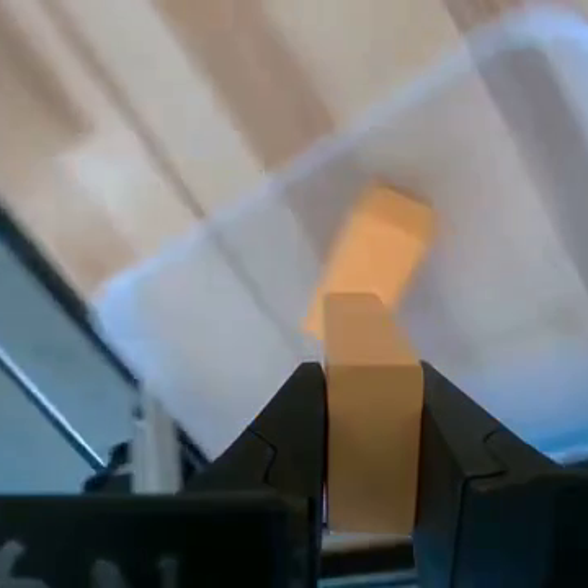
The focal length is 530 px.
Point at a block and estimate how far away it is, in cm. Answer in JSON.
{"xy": [373, 366], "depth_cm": 8.2}
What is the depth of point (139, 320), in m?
0.293
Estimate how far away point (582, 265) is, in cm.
20.3
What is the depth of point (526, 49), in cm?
17.3
